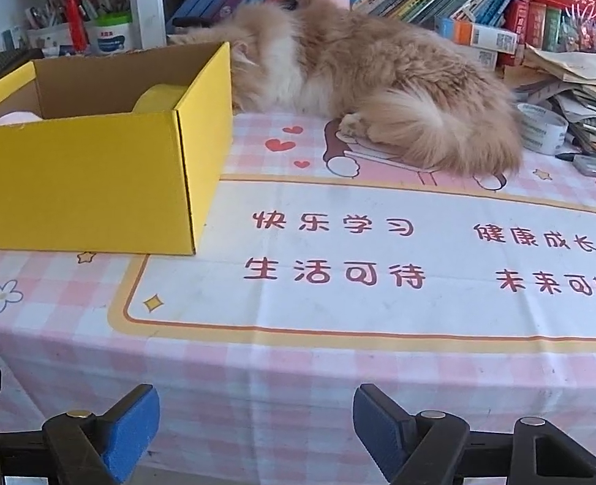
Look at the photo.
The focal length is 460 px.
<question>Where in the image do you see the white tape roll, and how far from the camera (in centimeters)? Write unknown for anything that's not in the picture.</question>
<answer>541,127, 53.6 cm</answer>
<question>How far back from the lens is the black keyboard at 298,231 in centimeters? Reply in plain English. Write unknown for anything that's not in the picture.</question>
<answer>unknown</answer>
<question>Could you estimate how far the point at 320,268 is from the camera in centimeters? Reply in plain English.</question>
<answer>Depth: 33.9 cm.</answer>
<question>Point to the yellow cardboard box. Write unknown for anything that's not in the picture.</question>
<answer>75,182</answer>
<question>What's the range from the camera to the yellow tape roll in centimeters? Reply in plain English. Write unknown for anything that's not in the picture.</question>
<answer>Roughly 40.9 cm from the viewpoint.</answer>
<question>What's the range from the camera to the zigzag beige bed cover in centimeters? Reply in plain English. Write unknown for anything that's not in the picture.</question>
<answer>unknown</answer>
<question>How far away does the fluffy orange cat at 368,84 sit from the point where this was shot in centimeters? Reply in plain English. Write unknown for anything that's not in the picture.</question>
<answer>Its depth is about 52.6 cm.</answer>
